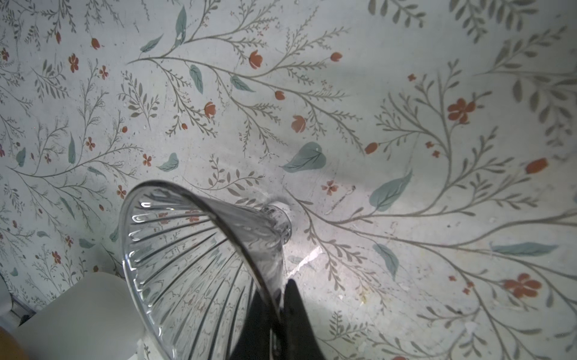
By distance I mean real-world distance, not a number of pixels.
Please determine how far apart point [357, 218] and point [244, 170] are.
9.5 centimetres
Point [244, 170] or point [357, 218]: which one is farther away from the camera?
Point [244, 170]
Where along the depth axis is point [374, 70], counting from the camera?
12.9 centimetres
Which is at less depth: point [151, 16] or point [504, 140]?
Point [504, 140]
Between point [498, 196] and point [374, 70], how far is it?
10.2 centimetres
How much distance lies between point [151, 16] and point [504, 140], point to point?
26.9 centimetres
